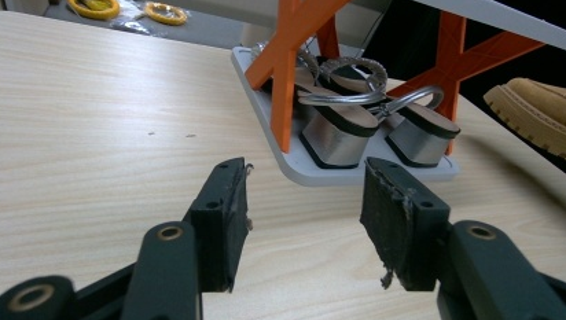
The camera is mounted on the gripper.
depth at the orange struts @ [286, 70]: 26.9 cm.
depth at the spot at pixel [204, 161]: 25.0 cm.
depth at the spot at pixel [58, 250]: 16.2 cm.
depth at the spot at pixel [85, 30]: 34.5 cm.
depth at the spot at pixel [548, 199]: 41.0 cm.
depth at the spot at pixel [177, 129]: 26.8 cm.
deeper object, the spot at pixel [296, 294] vs the spot at pixel [368, 125]: The spot at pixel [368, 125].
3D distance between the orange struts @ [286, 70] and the spot at pixel [58, 250]: 21.1 cm.
